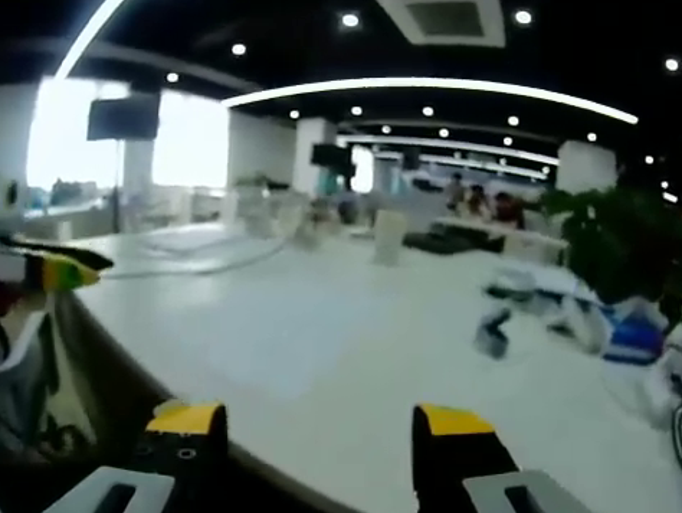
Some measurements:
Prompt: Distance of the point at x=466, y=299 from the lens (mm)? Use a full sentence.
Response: The point at x=466, y=299 is at a depth of 546mm.

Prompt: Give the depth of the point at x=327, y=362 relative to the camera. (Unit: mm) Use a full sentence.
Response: In camera coordinates, the point at x=327, y=362 has a depth of 301mm.

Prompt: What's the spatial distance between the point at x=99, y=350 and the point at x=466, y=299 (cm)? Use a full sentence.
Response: The distance of the point at x=99, y=350 from the point at x=466, y=299 is about 61.8cm.

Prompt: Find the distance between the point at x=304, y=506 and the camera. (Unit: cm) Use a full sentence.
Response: The point at x=304, y=506 appears at a camera distance of 14.4cm.

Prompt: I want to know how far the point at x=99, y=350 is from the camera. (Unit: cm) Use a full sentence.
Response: The distance from the camera to the point at x=99, y=350 is 30.7cm.

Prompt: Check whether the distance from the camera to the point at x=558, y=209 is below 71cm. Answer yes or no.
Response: yes

